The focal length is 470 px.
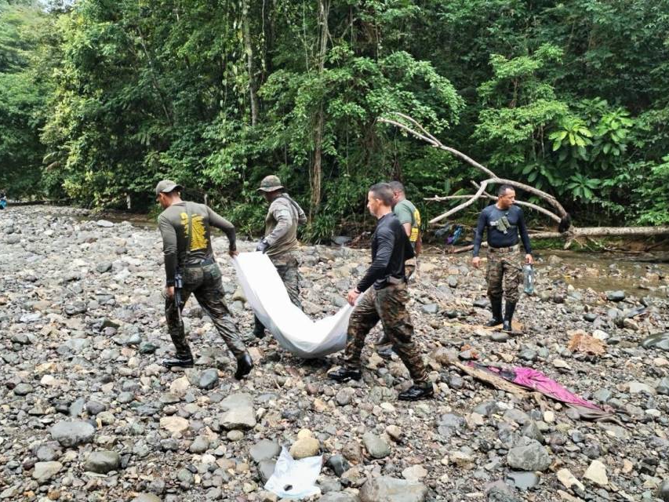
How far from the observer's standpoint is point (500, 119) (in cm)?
1285

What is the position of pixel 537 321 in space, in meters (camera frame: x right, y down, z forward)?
(3.11, 1.09, 7.36)

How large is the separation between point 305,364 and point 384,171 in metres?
8.92

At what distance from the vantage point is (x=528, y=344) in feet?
20.9

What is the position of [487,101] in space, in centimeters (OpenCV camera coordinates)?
(447, -438, 1400)

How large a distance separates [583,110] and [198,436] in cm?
1325

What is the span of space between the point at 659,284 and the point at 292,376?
8.70 meters

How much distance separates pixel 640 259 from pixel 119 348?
11879 millimetres

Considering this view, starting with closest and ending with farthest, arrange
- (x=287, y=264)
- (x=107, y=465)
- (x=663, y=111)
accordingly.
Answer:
(x=107, y=465) < (x=287, y=264) < (x=663, y=111)

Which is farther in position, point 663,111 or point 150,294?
point 663,111

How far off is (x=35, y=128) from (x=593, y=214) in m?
27.7

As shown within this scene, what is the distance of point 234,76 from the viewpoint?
46.3 feet

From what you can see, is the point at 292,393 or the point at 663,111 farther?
the point at 663,111

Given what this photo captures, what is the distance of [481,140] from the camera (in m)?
13.2

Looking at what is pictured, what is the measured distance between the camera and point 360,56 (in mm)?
12912

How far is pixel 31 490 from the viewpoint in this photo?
310 centimetres

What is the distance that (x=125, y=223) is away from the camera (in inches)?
634

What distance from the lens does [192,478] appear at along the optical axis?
3.38 metres

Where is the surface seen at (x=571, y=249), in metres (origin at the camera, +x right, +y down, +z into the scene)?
(6.37, -0.05, 12.98)

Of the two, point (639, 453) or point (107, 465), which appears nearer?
point (107, 465)

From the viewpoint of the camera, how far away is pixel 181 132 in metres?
16.4

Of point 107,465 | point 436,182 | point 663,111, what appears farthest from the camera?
point 436,182

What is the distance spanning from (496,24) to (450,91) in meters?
3.99
